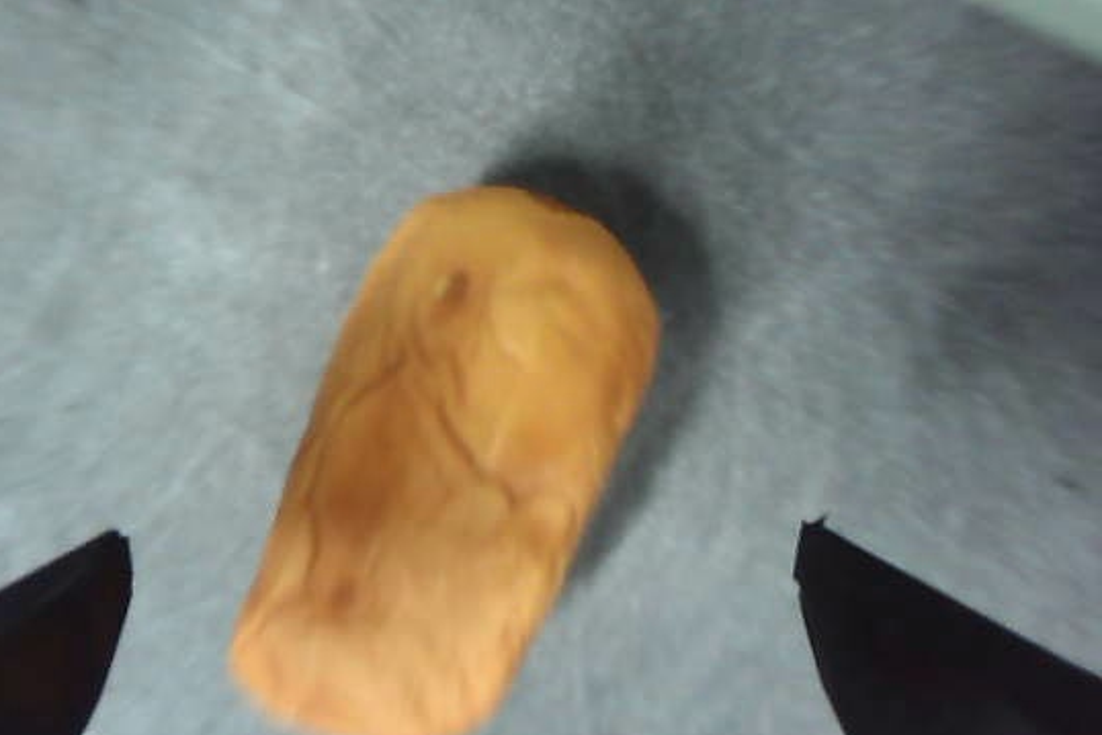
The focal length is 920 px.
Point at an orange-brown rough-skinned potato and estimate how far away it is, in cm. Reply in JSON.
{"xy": [490, 369], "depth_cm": 12.6}
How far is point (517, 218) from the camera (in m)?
0.14
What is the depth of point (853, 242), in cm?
15.7
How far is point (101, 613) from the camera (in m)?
0.12
